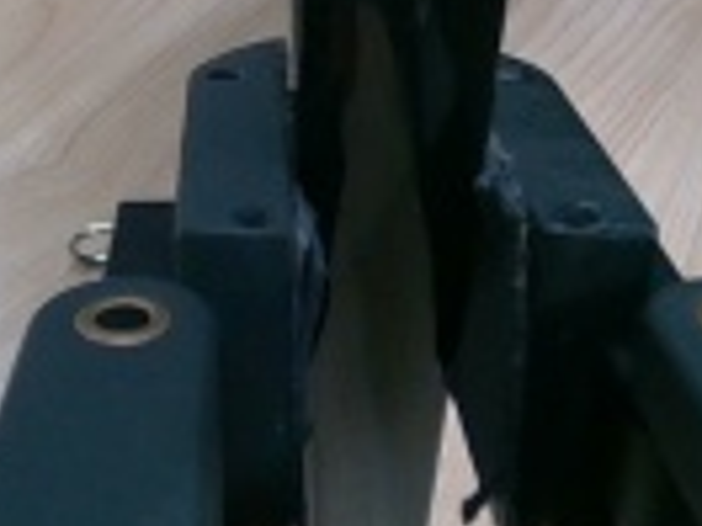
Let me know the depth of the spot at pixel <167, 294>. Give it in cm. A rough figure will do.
That's 8 cm.
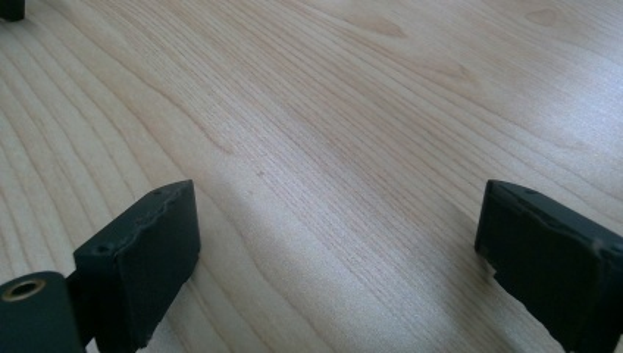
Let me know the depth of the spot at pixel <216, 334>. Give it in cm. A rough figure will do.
That's 9 cm.
